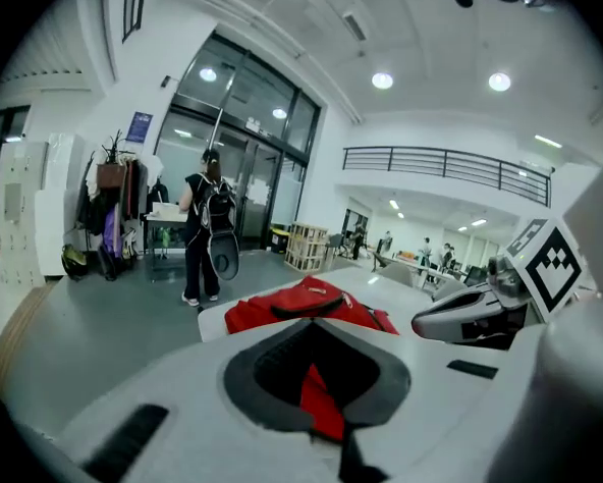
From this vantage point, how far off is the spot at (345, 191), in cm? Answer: About 539.2 cm.
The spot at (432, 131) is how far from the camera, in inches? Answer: About 115.6 in.
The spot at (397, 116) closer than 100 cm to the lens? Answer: Nope.
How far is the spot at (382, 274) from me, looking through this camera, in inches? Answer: About 58.1 in.
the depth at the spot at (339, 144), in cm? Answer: About 443.4 cm.
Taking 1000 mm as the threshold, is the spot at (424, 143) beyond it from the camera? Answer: Yep.
